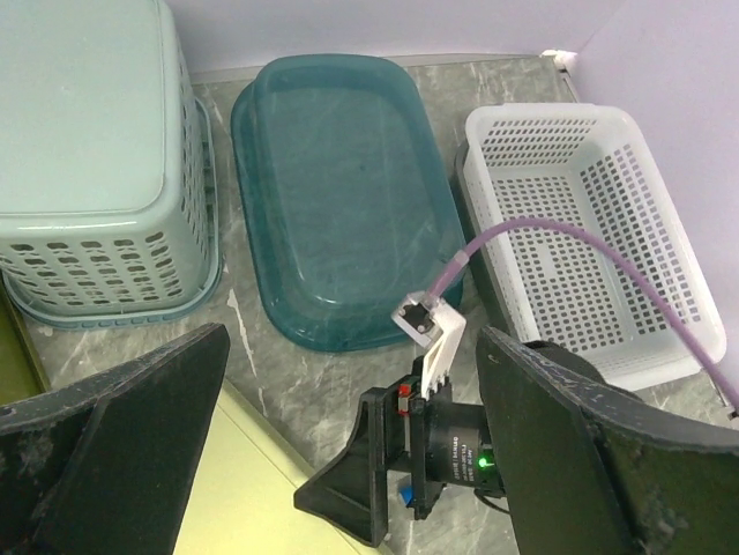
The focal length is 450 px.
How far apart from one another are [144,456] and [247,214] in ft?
1.532

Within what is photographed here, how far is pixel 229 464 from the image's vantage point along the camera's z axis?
370 mm

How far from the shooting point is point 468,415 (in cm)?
31.0

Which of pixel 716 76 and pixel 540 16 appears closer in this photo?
pixel 716 76

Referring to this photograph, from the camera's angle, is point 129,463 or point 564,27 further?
point 564,27

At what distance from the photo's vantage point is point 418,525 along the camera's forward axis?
1.554 feet

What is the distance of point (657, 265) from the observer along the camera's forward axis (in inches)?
22.82

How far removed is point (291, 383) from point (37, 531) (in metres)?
0.432

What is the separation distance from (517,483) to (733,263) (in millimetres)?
710

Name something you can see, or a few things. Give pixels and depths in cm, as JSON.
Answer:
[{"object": "upturned light blue basket", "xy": [92, 174], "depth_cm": 32.5}]

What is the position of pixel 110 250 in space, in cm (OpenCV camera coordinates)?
(-19.7, -2.3, 34.3)

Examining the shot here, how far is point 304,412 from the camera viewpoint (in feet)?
1.575

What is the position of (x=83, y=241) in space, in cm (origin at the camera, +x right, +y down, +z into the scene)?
(-20.7, -2.9, 32.6)

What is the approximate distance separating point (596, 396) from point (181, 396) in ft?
0.303

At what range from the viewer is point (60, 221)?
1.018 ft

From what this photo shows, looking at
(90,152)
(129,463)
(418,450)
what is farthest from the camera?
(90,152)

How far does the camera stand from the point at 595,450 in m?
0.078

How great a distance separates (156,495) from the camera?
0.311ft
